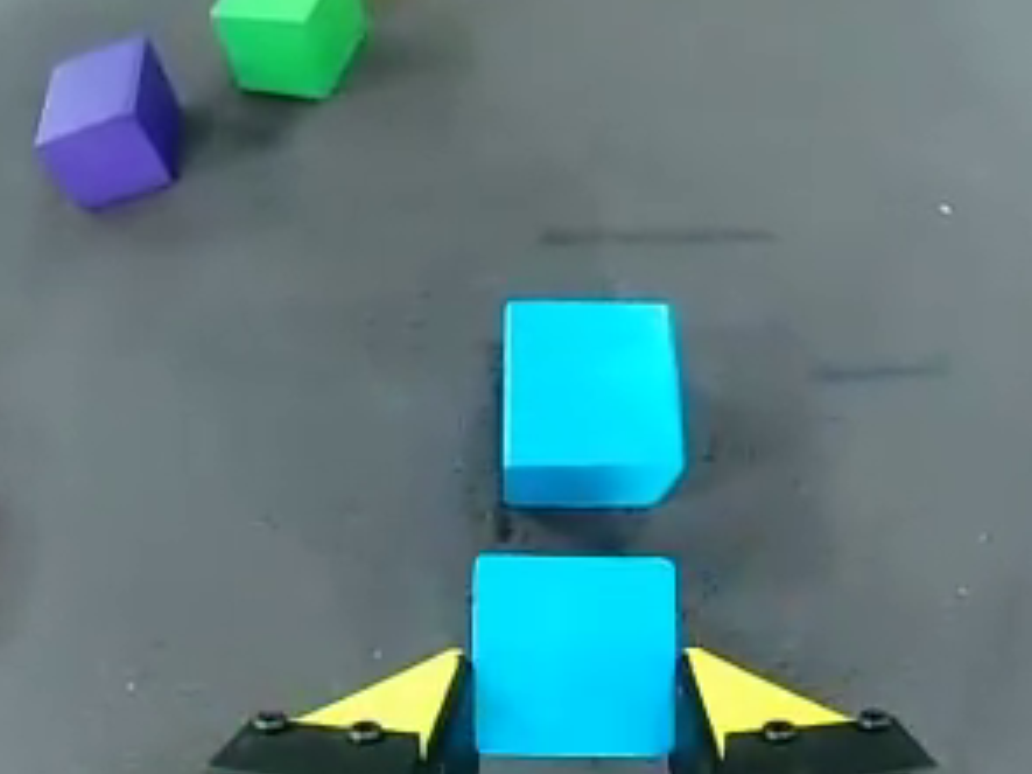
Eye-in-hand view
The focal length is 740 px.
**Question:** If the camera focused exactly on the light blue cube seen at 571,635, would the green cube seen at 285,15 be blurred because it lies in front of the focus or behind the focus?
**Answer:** Behind the focus

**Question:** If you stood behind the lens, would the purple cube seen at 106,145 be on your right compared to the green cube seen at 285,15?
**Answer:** No

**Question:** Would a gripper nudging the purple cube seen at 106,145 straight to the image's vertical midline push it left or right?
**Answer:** Right

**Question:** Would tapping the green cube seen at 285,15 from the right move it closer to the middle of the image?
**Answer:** No

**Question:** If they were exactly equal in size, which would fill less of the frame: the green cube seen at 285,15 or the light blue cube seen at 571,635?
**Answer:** The green cube

